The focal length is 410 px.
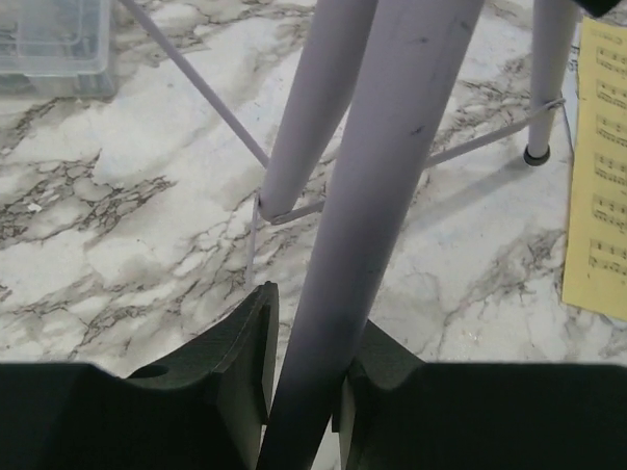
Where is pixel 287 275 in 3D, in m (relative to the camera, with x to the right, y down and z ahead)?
(-0.018, 0.028, 0.284)

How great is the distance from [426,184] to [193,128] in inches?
7.28

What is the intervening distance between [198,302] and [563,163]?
322 millimetres

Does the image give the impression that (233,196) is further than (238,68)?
No

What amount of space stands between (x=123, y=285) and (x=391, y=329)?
0.18 metres

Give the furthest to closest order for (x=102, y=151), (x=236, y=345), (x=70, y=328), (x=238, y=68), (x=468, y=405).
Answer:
(x=238, y=68) → (x=102, y=151) → (x=70, y=328) → (x=236, y=345) → (x=468, y=405)

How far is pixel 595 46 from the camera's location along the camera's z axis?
0.40 metres

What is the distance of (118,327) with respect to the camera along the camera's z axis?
25.8cm

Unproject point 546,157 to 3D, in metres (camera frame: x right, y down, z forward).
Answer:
(0.194, -0.065, 0.335)

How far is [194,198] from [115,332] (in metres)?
0.10

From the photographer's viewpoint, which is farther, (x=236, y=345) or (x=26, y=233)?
(x=26, y=233)

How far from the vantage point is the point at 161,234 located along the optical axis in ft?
0.92

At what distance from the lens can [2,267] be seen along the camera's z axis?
25.9 centimetres

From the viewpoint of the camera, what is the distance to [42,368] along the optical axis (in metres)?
0.03

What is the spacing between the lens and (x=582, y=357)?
297 millimetres

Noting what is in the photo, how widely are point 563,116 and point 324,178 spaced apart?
233 millimetres

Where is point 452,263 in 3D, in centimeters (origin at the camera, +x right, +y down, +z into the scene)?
(10.5, 2.2, 30.5)

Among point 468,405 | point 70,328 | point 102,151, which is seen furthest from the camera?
point 102,151

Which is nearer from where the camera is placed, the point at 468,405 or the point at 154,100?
the point at 468,405

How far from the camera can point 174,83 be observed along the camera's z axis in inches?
12.53

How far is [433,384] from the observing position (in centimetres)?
3.3

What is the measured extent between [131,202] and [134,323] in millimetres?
84

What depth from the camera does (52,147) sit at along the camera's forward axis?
28.8 cm
